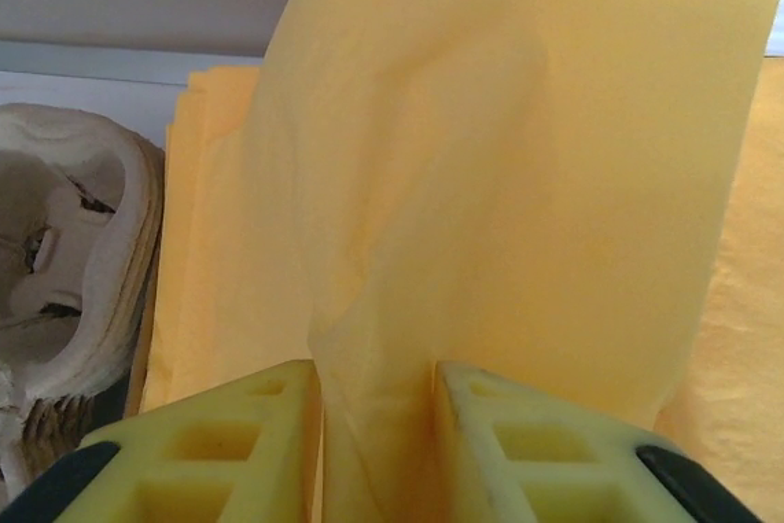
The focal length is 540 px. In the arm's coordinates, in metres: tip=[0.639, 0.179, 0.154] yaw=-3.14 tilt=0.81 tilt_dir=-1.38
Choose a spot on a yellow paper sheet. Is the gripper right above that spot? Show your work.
Yellow paper sheet: at (739, 412)
Spot straight below the gripper: (377, 386)
Offset right in the picture ≈ 0.086 m
Offset up in the picture ≈ -0.007 m
Picture right, in the arm's axes = (cos(yaw), sin(yaw)) = (cos(-3.14), sin(-3.14)) = (-1.000, -0.002)
Picture up, in the arm's axes = (-sin(yaw), cos(yaw)) = (0.002, -1.000)
Move = offset right · picture right + offset up · picture up = 0.086 · (-1.000, -0.002) + (-0.007) · (0.002, -1.000) = (-0.086, 0.007) m
Goal = tip + move = (0.639, 0.179) + (-0.086, 0.007) = (0.553, 0.186) m
Length of the move = √((-0.086)² + 0.007²) = 0.086 m
Lined up (within 0.02 m)? 0.086 ≥ 0.02, so no
